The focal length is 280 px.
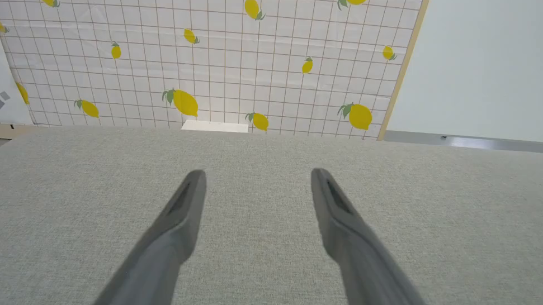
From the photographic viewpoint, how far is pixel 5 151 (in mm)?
339

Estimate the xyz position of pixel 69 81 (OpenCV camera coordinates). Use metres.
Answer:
(-0.656, -0.234, 0.828)

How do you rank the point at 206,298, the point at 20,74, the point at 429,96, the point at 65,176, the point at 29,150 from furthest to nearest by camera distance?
the point at 429,96 → the point at 20,74 → the point at 29,150 → the point at 65,176 → the point at 206,298

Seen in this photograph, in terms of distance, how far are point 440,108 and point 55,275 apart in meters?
1.260

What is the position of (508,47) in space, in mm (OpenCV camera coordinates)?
(827, -369, 1000)

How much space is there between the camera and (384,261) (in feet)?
0.228

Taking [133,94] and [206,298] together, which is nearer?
[206,298]

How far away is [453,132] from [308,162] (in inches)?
42.23

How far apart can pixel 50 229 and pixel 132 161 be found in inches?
4.66

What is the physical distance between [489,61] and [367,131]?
0.524 m

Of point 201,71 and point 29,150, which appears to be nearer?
point 29,150

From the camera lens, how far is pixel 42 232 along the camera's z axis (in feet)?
0.707

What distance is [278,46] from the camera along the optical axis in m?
0.807

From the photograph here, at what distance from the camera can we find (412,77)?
3.417ft

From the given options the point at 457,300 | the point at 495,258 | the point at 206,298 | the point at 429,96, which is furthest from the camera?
the point at 429,96

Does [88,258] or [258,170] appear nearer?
[88,258]

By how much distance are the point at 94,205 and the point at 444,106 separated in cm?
122.2

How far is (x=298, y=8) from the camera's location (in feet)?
2.493

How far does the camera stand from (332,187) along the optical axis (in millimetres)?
98

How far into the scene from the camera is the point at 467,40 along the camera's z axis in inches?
38.71

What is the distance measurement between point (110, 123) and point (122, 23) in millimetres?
331

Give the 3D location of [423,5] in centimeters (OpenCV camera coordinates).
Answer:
(40.9, -39.9, 77.2)

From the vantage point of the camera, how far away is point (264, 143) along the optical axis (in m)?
0.393
